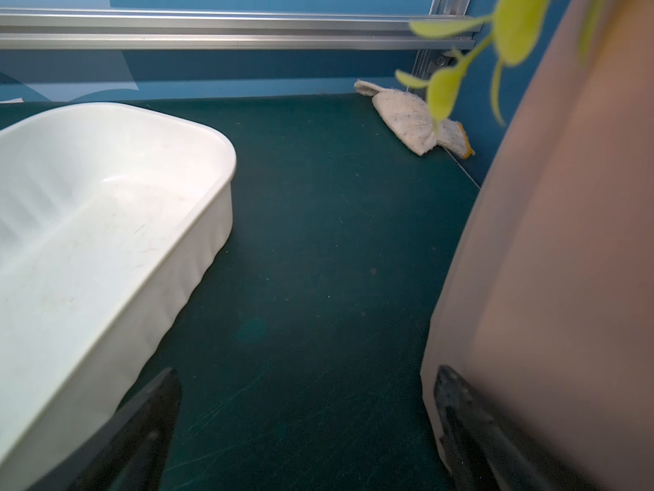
front-most of the spot at pixel [166, 30], the spot at pixel [190, 425] = The spot at pixel [190, 425]
distance from camera to the spot at pixel [242, 113] = 35.9 cm
distance from camera to the white box at [207, 131] = 20.9 cm
sensor-to-cloth at [412, 119] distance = 36.7 cm
Distance (the cloth at [412, 119], the spot at pixel [170, 431]) = 38.5 cm
the spot at pixel [50, 262] distance from viewpoint = 19.0 cm
Euclidean distance the spot at pixel [242, 113] to the white box at [207, 131] = 17.2 cm
measured distance the spot at pixel [50, 262] to the spot at pixel [231, 174] = 15.6 cm
